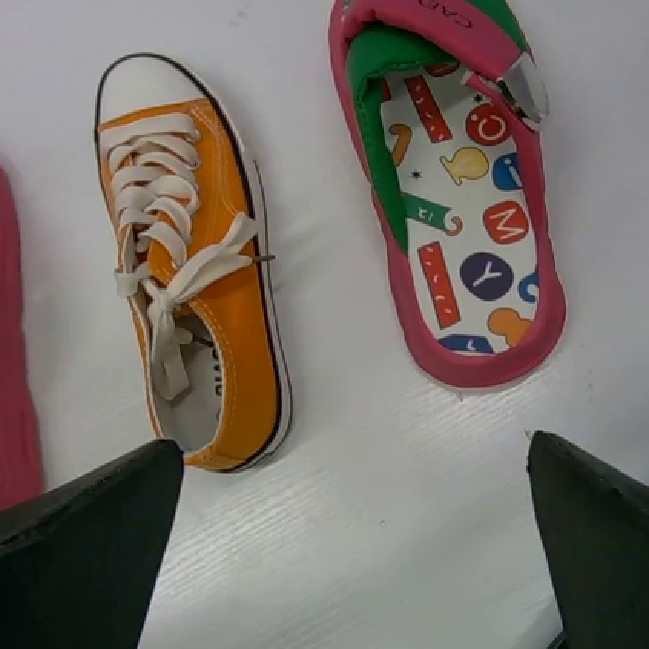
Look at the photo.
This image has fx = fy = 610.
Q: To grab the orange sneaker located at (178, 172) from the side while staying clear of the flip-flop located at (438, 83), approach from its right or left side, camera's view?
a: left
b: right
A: a: left
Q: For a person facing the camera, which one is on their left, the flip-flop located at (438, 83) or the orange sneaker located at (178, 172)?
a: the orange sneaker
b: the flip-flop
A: b: the flip-flop
